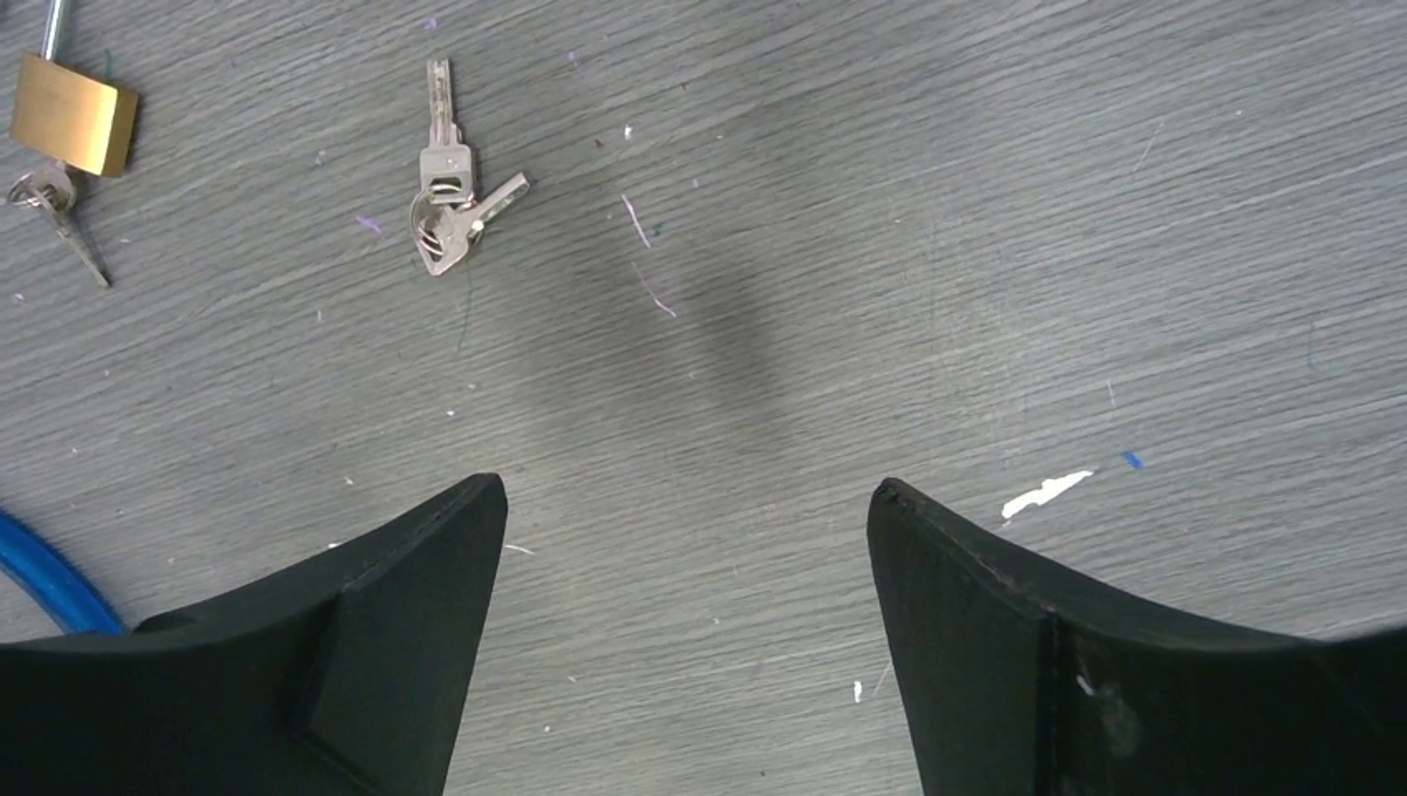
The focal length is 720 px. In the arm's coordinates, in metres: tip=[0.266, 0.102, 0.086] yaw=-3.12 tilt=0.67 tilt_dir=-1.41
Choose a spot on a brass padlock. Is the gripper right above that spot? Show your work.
Brass padlock: pixel (68, 113)
Where the gripper would land: (710, 414)
Gap right in the picture ≈ -0.182 m
Gap up in the picture ≈ 0.089 m
Picture right, in the arm's axes = (cos(yaw), sin(yaw)) = (cos(-3.12), sin(-3.12)) = (-1.000, -0.022)
Picture up, in the arm's axes = (-sin(yaw), cos(yaw)) = (0.022, -1.000)
Move = gap right × picture right + gap up × picture up = -0.182 × (-1.000, -0.022) + 0.089 × (0.022, -1.000) = (0.184, -0.085) m
Goal = tip + move = (0.266, 0.102) + (0.184, -0.085) = (0.450, 0.017) m
Distance to move = √(0.184² + (-0.085)²) = 0.203 m
Lined up (within 0.02 m)? 0.203 ≥ 0.02, so no
